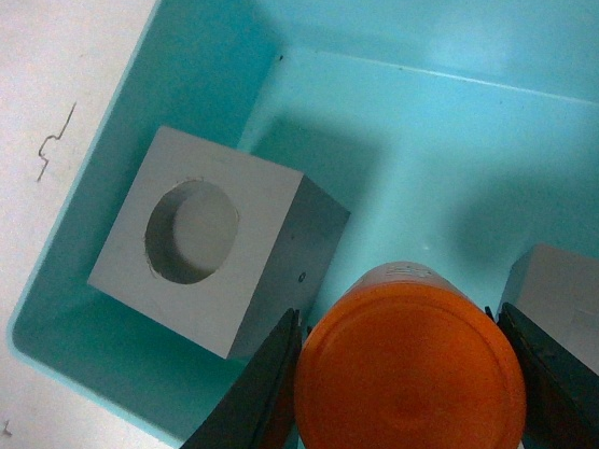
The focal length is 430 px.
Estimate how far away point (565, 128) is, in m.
0.250
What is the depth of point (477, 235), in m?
0.250
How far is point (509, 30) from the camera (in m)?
0.219
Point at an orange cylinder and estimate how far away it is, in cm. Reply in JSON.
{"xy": [411, 383], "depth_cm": 8.2}
